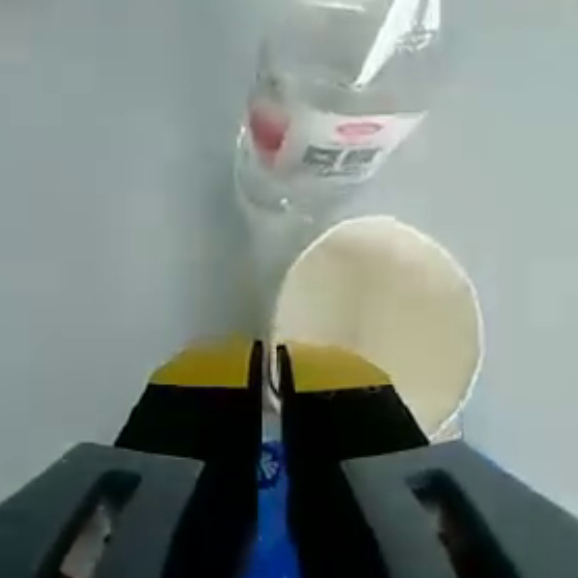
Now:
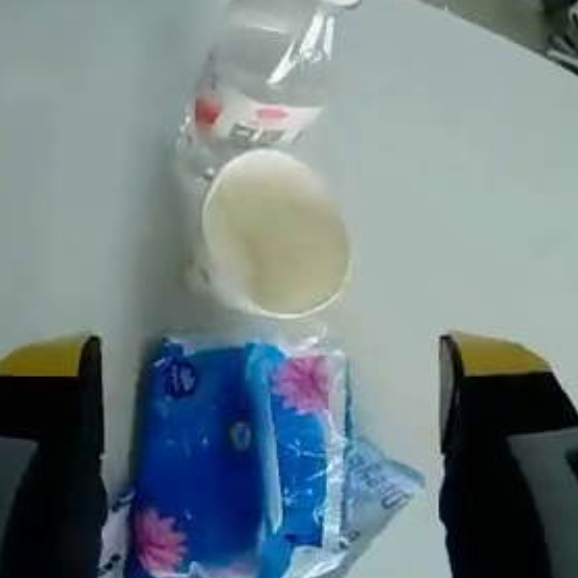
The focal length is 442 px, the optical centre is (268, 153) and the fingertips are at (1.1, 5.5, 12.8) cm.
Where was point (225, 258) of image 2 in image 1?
[314, 310]
